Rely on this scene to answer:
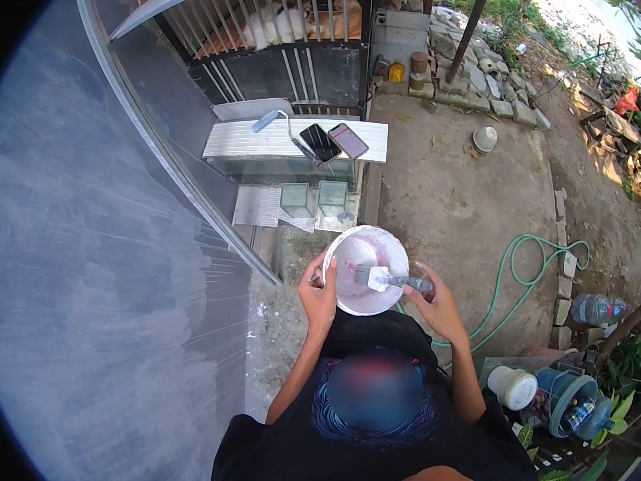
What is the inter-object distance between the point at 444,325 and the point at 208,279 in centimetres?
99.8

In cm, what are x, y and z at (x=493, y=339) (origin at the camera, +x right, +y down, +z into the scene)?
(111.0, 64.8, 122.8)

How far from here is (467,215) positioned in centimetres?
137.9

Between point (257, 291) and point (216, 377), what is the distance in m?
0.584

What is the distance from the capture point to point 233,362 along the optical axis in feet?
4.190

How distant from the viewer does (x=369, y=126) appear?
0.790m

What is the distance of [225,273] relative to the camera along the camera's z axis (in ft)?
3.881

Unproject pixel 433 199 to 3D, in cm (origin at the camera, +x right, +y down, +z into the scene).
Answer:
(69.8, -25.9, 141.8)

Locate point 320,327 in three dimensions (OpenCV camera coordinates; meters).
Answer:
(-0.001, 0.151, 0.415)

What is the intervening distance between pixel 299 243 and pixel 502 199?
139.0 centimetres

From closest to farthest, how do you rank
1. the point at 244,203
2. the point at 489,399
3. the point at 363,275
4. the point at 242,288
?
the point at 363,275
the point at 489,399
the point at 244,203
the point at 242,288

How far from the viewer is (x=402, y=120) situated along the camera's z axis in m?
1.511

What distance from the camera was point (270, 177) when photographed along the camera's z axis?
1097mm

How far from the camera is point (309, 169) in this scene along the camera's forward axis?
0.974 metres

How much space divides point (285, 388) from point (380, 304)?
0.827 ft

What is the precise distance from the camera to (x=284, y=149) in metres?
0.819

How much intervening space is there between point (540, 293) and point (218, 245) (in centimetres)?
203.8

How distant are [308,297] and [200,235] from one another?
0.742m

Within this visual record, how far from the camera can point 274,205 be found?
3.801ft

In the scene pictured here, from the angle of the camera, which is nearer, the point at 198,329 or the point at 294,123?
the point at 294,123

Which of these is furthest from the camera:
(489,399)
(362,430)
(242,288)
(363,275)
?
(242,288)

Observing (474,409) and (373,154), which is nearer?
(474,409)
